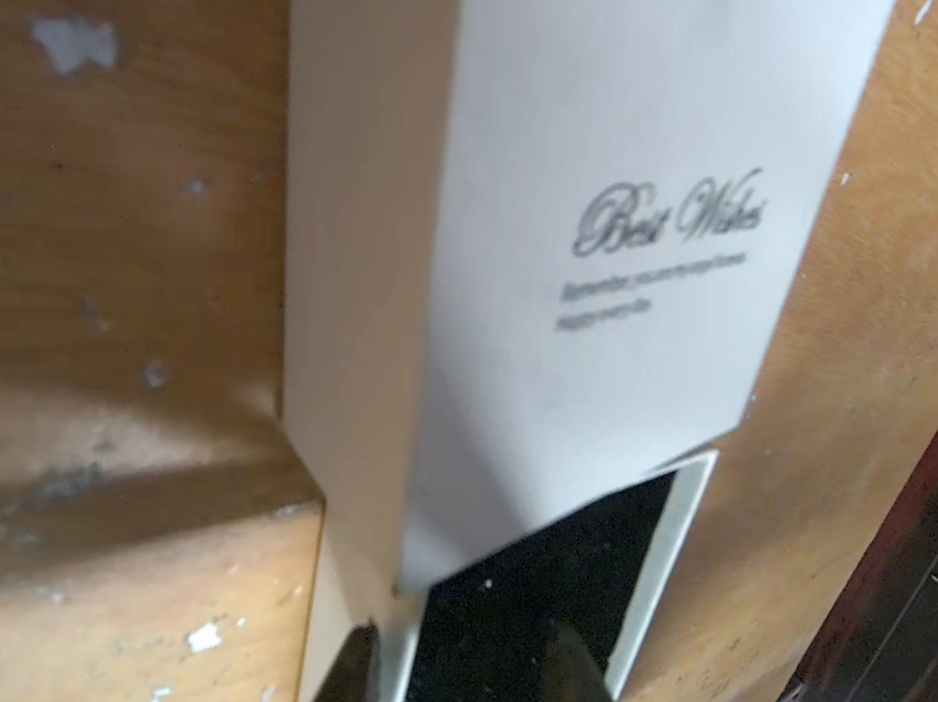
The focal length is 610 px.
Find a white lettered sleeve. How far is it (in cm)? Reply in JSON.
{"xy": [642, 132], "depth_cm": 6.7}
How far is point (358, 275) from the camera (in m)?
0.069
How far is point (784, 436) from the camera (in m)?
0.248
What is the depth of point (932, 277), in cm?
28.1
